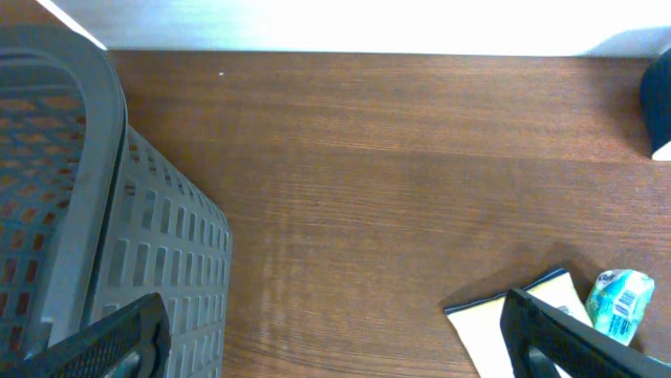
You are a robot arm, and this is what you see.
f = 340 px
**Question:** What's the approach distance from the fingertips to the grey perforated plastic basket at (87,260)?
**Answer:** 2.1 inches.

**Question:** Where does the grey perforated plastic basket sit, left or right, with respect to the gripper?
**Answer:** Left.

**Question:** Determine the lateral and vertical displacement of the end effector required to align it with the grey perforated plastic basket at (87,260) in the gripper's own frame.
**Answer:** 4.5 inches to the left and 1.0 inches down.

